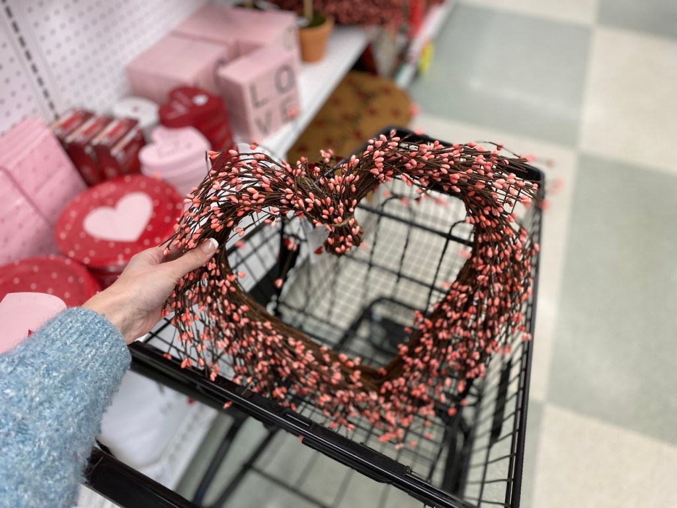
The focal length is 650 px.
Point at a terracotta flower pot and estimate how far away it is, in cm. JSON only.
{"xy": [315, 38], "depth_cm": 126.7}
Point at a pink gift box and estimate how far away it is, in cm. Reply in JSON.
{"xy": [244, 30], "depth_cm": 114.3}
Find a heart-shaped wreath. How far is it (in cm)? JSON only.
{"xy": [332, 210], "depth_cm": 65.0}
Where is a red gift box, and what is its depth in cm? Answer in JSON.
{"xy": [118, 223], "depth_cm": 89.6}
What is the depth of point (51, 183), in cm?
90.8
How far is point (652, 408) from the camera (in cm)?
113.5
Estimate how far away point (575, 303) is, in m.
1.29
